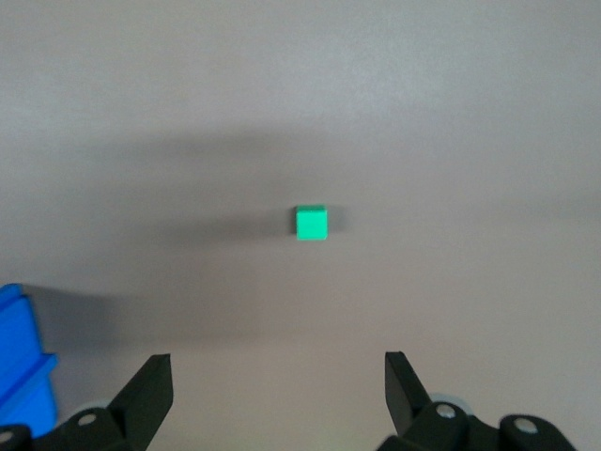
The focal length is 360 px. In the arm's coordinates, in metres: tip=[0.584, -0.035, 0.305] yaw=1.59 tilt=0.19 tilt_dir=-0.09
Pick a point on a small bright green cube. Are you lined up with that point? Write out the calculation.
Small bright green cube: at (312, 216)
Going straight down, the gripper lands at: (296, 200)
Offset right in the picture: about 0.019 m
Offset up in the picture: about -0.017 m
Picture right, in the arm's axes = (cos(yaw), sin(yaw)) = (cos(1.59), sin(1.59)) = (-0.019, 1.000)
Picture up, in the arm's axes = (-sin(yaw), cos(yaw)) = (-1.000, -0.019)
Move = offset right * picture right + offset up * picture up = 0.019 * (-0.019, 1.000) + (-0.017) * (-1.000, -0.019) = (0.017, 0.019) m
New position = tip + move = (0.584, -0.035) + (0.017, 0.019) = (0.601, -0.016) m
Distance to move = sqrt(0.017^2 + 0.019^2) = 0.025 m
Lined up (within 0.02 m)? 0.025 >= 0.02, so no
